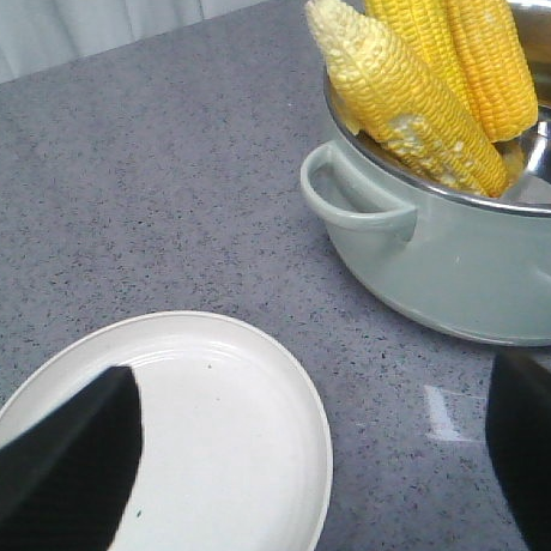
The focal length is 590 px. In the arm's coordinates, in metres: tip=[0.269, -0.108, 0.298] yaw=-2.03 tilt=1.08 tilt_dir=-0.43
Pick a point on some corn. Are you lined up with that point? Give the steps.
Corn: at (405, 107)
Where the gripper would land if it went straight down: below the picture
Error right in the picture ~ 0.046 m
Error up in the picture ~ 0.198 m
Picture right, in the arm's axes = (cos(yaw), sin(yaw)) = (cos(-2.03), sin(-2.03)) = (-0.443, -0.896)
Picture up, in the arm's axes = (-sin(yaw), cos(yaw)) = (0.896, -0.443)
Move = error right * picture right + error up * picture up = 0.046 * (-0.443, -0.896) + 0.198 * (0.896, -0.443) = (0.157, -0.129) m
New position = tip + move = (0.269, -0.108) + (0.157, -0.129) = (0.426, -0.237) m
Length of the move = sqrt(0.157**2 + (-0.129)**2) = 0.203 m
Lined up (within 0.02 m)? 0.203 >= 0.02, so no
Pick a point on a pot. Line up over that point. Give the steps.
Pot: at (496, 271)
Where the gripper would land if it went straight down: below the picture
Error right in the picture ~ 0.092 m
Error up in the picture ~ 0.136 m
Picture right, in the arm's axes = (cos(yaw), sin(yaw)) = (cos(-2.03), sin(-2.03)) = (-0.443, -0.896)
Picture up, in the arm's axes = (-sin(yaw), cos(yaw)) = (0.896, -0.443)
Move = error right * picture right + error up * picture up = 0.092 * (-0.443, -0.896) + 0.136 * (0.896, -0.443) = (0.081, -0.143) m
New position = tip + move = (0.269, -0.108) + (0.081, -0.143) = (0.350, -0.251) m
Length of the move = sqrt(0.081**2 + (-0.143)**2) = 0.164 m
Lined up before the move (within 0.02 m)? 0.164 >= 0.02, so no
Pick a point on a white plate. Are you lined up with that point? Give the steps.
White plate: at (232, 484)
Where the gripper would land if it went straight down: below the picture
Error right in the picture ~ -0.053 m
Error up in the picture ~ 0.057 m
Picture right, in the arm's axes = (cos(yaw), sin(yaw)) = (cos(-2.03), sin(-2.03)) = (-0.443, -0.896)
Picture up, in the arm's axes = (-sin(yaw), cos(yaw)) = (0.896, -0.443)
Move = error right * picture right + error up * picture up = -0.053 * (-0.443, -0.896) + 0.057 * (0.896, -0.443) = (0.075, 0.022) m
New position = tip + move = (0.269, -0.108) + (0.075, 0.022) = (0.344, -0.086) m
Length of the move = sqrt(0.075**2 + 0.022**2) = 0.078 m
Lined up (within 0.02 m)? 0.078 >= 0.02, so no
